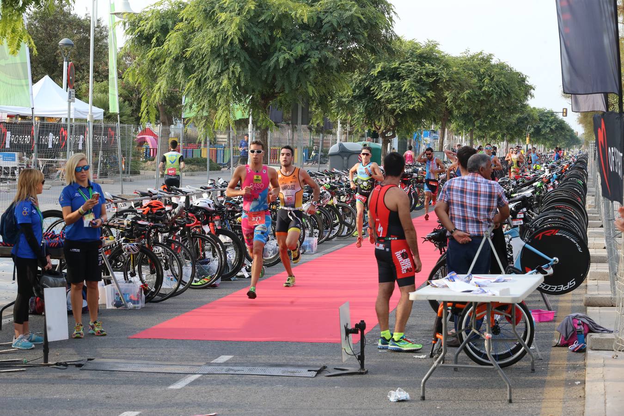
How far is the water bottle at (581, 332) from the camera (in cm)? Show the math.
Opposite edges: (578, 319), (580, 344)
Real span ≈ 23.6 cm
Span in pixels = √((580 − 578)² + (344 − 319)²) = 25 px
Focal length ≈ 1410 px
Depth = focal length × real span / span in pixels = 1410 × 23.6 / 25 = 1331.0 cm
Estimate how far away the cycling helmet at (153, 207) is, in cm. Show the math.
Opposite edges: (141, 209), (164, 205)
Real span ≈ 30.6 cm
Span in pixels = √((164 − 141)² + (209 − 205)²) = 23 px
Depth = focal length × real span / span in pixels = 1410 × 30.6 / 23 = 1875.9 cm
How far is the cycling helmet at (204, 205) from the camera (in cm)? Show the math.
Opposite edges: (193, 202), (215, 208)
Real span ≈ 32.9 cm
Span in pixels = √((215 − 193)² + (208 − 202)²) = 23 px
Depth = focal length × real span / span in pixels = 1410 × 32.9 / 23 = 2016.9 cm
